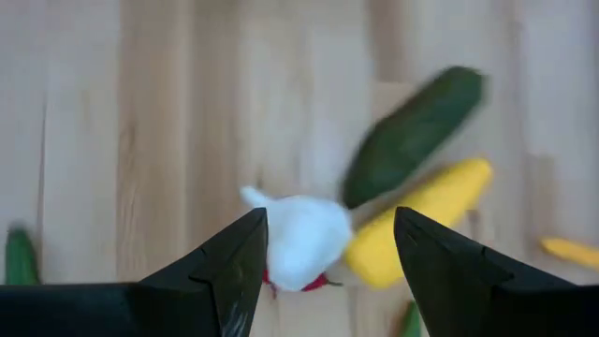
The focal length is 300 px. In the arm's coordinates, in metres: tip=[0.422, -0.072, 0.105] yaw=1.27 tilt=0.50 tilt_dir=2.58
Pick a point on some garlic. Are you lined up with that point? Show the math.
Garlic: pixel (304, 238)
Where the gripper would land: (308, 217)
Error right in the picture ≈ -0.003 m
Error up in the picture ≈ -0.011 m
Picture right, in the arm's axes = (cos(yaw), sin(yaw)) = (cos(1.27), sin(1.27)) = (0.296, 0.955)
Picture up, in the arm's axes = (-sin(yaw), cos(yaw)) = (-0.955, 0.296)
Move = error right · picture right + error up · picture up = -0.003 · (0.296, 0.955) + (-0.011) · (-0.955, 0.296) = (0.010, -0.006) m
Target = tip + move = (0.422, -0.072) + (0.010, -0.006) = (0.432, -0.078) m
Distance to move = √(0.010² + (-0.006)²) = 0.012 m
Lined up (within 0.02 m)? 0.012 < 0.02, so yes
